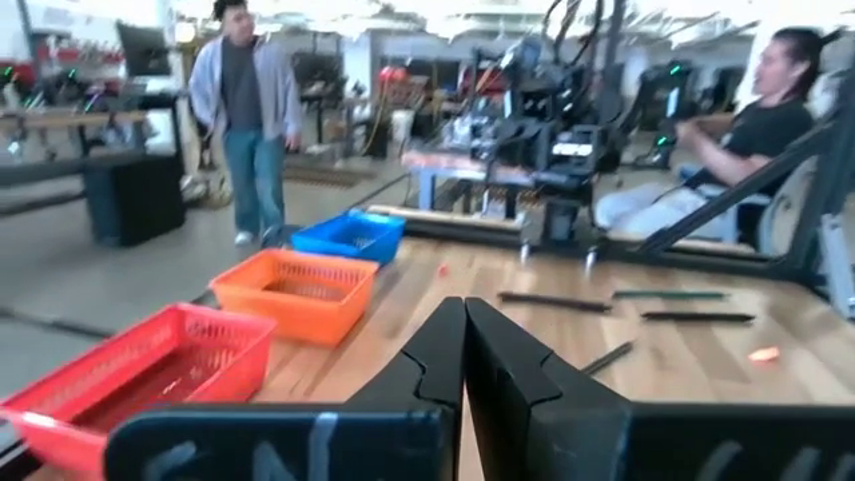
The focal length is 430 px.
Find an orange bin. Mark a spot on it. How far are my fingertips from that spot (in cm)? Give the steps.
Where the fingertips would meet: pixel (470, 320), depth ≈ 11.0 cm
Orange bin: pixel (315, 282), depth ≈ 53.7 cm
Ahead = object depth − fingertip depth = 53.7 − 11.0 = 42.7 cm
Right of the fingertips ≈ -15.2 cm
Down from the fingertips ≈ 2.8 cm
Total distance = √(ahead² + right² + down²) = √(42.7² + (-15.2)² + 2.8²) = 45.4 cm
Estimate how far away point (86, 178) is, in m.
2.75
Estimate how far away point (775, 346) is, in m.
0.48
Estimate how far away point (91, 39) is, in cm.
349.3
